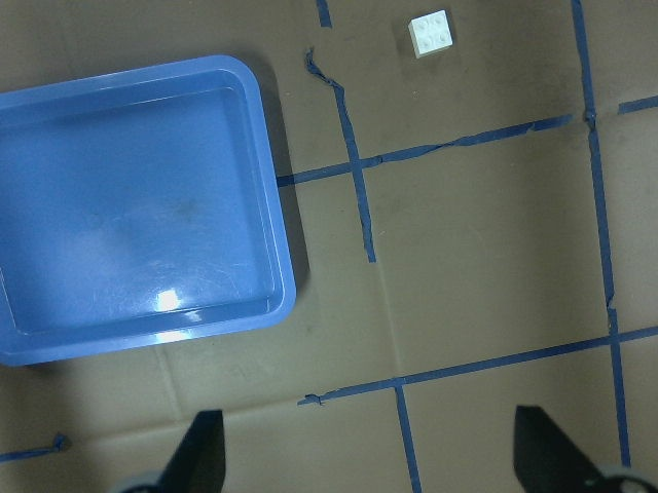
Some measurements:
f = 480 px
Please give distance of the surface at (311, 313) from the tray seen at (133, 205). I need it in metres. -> approx. 0.215 m
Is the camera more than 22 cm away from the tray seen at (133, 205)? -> yes
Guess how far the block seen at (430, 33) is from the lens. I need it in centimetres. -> approx. 43.9 cm
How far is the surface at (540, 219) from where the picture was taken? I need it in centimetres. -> approx. 49.0 cm
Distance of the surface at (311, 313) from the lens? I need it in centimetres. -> approx. 51.0 cm
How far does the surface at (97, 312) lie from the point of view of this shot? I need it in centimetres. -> approx. 51.1 cm
